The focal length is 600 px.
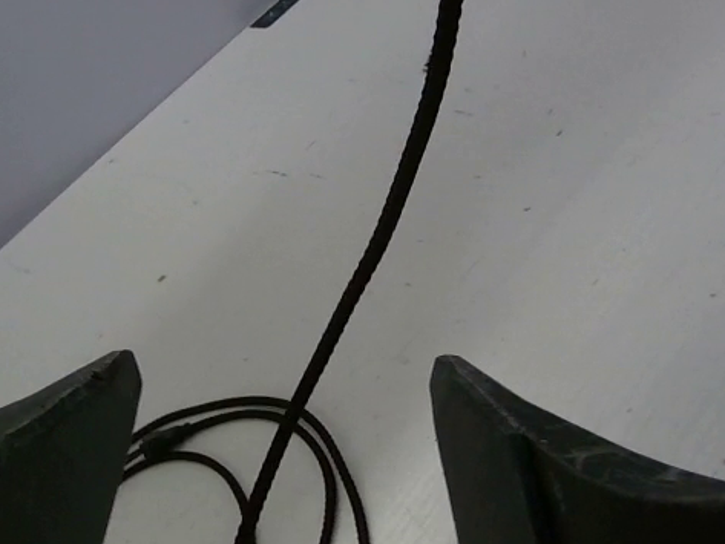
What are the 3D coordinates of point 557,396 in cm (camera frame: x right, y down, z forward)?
(8.0, 5.1, 25.3)

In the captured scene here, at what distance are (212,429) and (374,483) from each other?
0.318 ft

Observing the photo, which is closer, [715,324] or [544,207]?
[715,324]

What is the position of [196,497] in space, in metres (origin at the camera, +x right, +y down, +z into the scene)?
(-0.080, 0.109, 0.280)

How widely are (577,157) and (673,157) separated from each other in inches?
1.79

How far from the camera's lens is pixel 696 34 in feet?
1.206

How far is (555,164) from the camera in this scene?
1.118ft

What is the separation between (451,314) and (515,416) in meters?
0.198

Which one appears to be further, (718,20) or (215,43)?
(215,43)

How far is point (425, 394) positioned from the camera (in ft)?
0.902

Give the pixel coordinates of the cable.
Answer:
(396, 218)

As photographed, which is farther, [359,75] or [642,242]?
[359,75]

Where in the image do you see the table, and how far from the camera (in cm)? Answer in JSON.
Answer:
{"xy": [624, 157], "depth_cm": 32.6}

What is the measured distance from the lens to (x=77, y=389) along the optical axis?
108 millimetres

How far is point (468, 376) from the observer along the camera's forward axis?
0.406 feet

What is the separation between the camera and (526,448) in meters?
0.088

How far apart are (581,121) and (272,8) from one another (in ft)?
1.340

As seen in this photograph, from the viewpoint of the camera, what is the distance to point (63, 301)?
431 millimetres

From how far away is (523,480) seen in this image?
86mm
